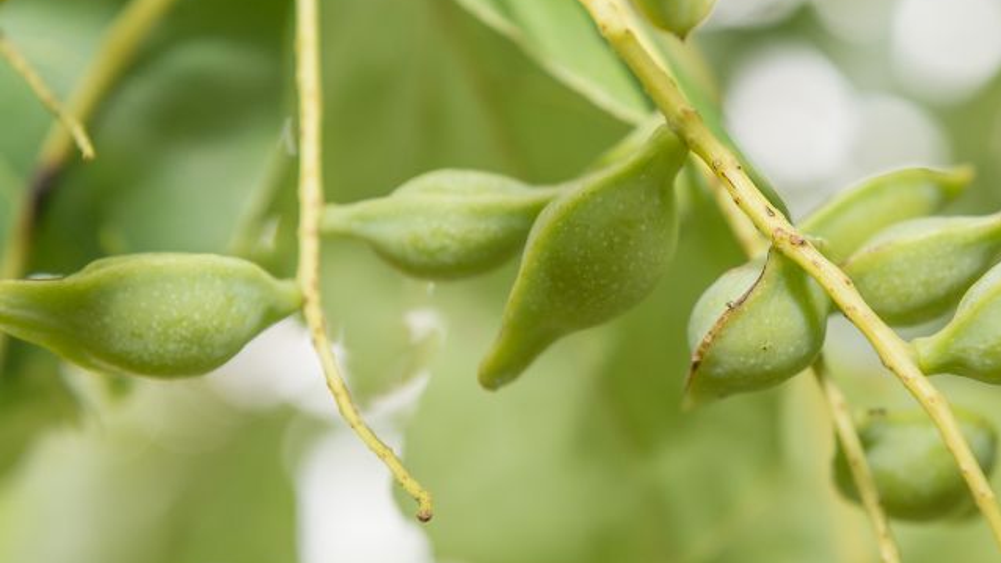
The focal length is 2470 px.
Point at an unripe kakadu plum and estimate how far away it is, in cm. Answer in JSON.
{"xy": [590, 254], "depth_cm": 17.3}
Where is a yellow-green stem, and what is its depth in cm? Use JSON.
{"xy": [316, 152], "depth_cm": 19.0}
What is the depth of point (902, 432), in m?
0.187
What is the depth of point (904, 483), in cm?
18.5
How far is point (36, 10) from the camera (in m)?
0.234
